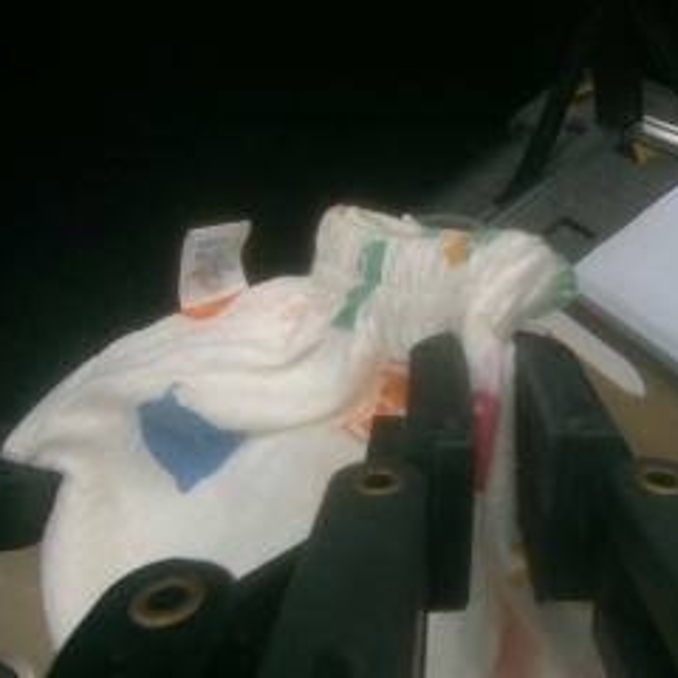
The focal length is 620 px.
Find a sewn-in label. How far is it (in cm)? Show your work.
Pixel: (216, 261)
Endpoints: (214, 227), (214, 300)
Span in pixels = 300 - 227 = 73 px
Real span: about 2.3 cm
Depth = focal length * real span / span in pixels = 620 * 2.3 / 73 = 19.5 cm
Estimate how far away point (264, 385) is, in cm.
15.2
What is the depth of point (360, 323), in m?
0.146
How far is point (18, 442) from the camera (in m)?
0.161
